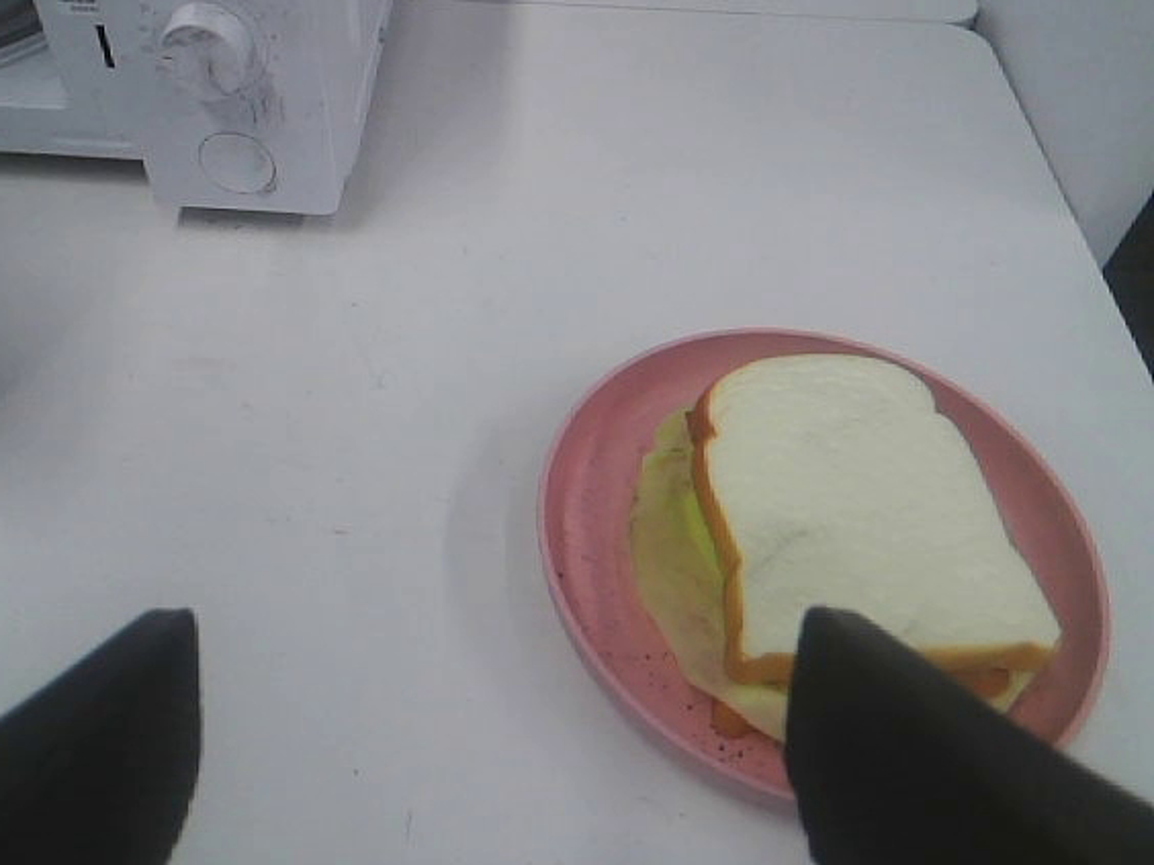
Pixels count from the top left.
> If the sandwich were slid straight toward the flush round button at [238, 160], would it move right or left across the image?
left
> Starting above the sandwich, does the gripper need to move right in the image to reach the flush round button at [238, 160]?
no
